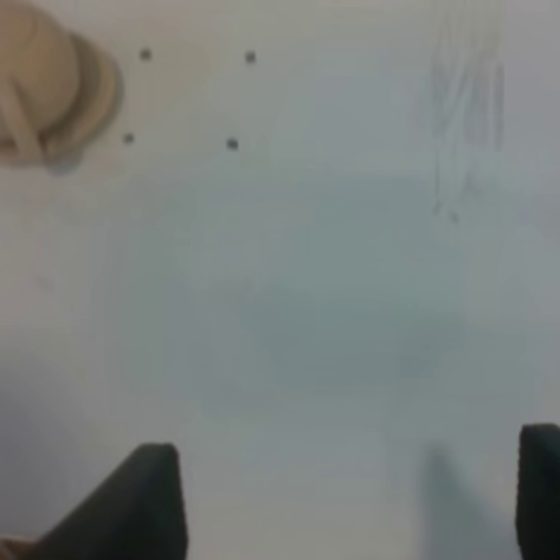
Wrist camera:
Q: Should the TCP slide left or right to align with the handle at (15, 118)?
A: left
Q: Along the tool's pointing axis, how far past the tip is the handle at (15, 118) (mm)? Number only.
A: 317
